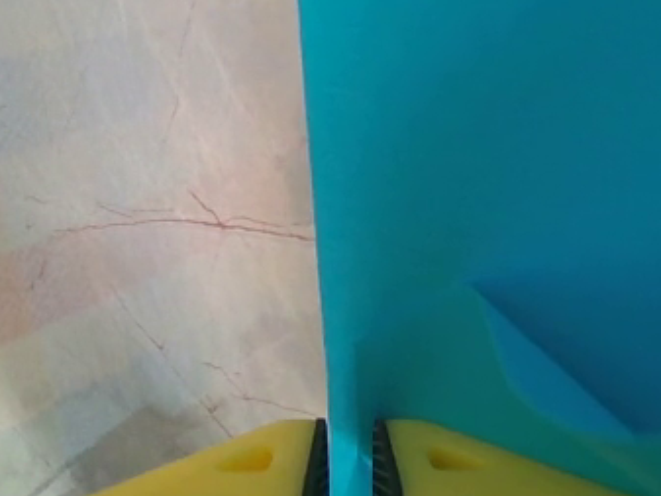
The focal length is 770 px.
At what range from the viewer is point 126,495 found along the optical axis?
73mm

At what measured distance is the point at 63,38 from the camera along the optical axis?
12.1cm

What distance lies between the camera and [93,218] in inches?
5.45

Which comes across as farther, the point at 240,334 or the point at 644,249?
the point at 240,334

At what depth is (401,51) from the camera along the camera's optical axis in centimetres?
6.9

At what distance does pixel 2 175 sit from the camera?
16.6cm

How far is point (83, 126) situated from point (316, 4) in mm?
66

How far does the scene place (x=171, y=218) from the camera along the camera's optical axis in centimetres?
11.7

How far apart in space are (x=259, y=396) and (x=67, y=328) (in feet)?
0.23

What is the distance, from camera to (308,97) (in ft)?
0.27

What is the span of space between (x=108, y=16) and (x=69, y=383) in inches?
4.07

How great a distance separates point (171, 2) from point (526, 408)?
0.210ft

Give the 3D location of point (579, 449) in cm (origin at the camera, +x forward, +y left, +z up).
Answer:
(7.3, -2.3, -1.8)

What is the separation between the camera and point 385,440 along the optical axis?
3.43 inches

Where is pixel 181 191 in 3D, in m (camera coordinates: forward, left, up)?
(0.112, 0.022, 0.008)

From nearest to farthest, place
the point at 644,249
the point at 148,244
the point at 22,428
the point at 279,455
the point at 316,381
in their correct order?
the point at 644,249 → the point at 279,455 → the point at 316,381 → the point at 148,244 → the point at 22,428

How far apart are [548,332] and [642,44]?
0.03 metres

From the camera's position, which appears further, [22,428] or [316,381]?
[22,428]

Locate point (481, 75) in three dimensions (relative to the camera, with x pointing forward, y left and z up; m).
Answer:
(0.064, -0.013, 0.015)

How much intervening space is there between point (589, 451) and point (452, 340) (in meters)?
0.02

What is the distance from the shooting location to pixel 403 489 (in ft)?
0.24

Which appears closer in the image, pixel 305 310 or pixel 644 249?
pixel 644 249

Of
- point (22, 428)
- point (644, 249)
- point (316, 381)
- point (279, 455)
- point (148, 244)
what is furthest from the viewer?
point (22, 428)
